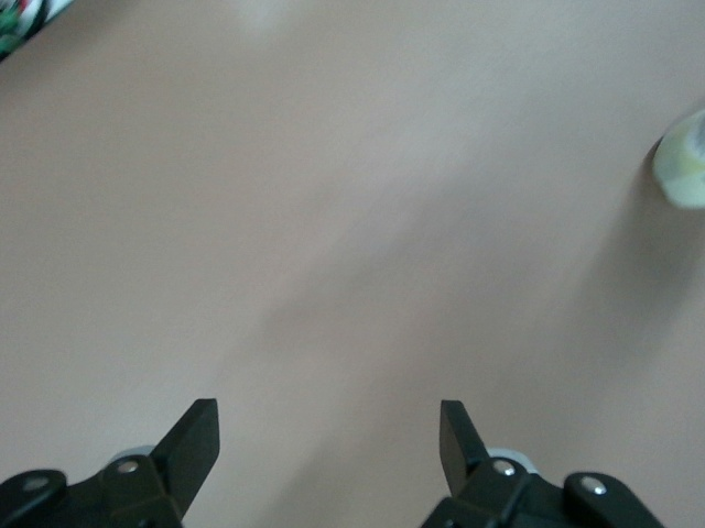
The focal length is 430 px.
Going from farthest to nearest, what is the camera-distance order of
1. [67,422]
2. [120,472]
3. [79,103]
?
[79,103] > [67,422] > [120,472]

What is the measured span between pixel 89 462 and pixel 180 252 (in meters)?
0.15

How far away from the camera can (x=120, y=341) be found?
28.0 centimetres

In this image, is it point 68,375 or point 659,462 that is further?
point 659,462

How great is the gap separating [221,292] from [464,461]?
214 mm

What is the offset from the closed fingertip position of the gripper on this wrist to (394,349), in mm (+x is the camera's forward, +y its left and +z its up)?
(137, -38, 5)

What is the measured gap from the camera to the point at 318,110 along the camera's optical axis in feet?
1.03

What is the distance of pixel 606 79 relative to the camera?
34.6 centimetres

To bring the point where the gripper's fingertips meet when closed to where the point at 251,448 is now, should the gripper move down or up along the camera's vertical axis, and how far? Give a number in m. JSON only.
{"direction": "down", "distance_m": 0.058}

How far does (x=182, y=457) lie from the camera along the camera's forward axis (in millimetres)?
121

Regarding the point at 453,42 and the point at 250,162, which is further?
the point at 453,42

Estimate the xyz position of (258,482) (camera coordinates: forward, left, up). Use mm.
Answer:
(281, 65, -142)

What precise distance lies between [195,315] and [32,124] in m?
0.17

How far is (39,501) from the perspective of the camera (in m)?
0.09

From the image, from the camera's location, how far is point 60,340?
27.5 cm

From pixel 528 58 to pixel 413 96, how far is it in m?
0.10

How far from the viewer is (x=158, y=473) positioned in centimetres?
11.0

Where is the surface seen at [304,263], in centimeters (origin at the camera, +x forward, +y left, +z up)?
(30.0, 3.6, 0.4)

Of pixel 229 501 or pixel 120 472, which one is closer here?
pixel 120 472

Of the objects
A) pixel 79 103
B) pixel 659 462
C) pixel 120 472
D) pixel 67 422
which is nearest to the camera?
pixel 120 472

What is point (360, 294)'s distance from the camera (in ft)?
0.99

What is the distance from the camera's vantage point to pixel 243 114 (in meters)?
0.31

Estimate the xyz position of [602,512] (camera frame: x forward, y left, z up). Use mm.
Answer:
(91, -53, -52)

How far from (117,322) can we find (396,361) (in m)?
0.19

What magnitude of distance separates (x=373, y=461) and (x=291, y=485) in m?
0.06

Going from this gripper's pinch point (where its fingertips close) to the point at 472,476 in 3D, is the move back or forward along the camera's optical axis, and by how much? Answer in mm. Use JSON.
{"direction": "back", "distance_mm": 57}

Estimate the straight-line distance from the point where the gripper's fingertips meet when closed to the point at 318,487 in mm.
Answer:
149
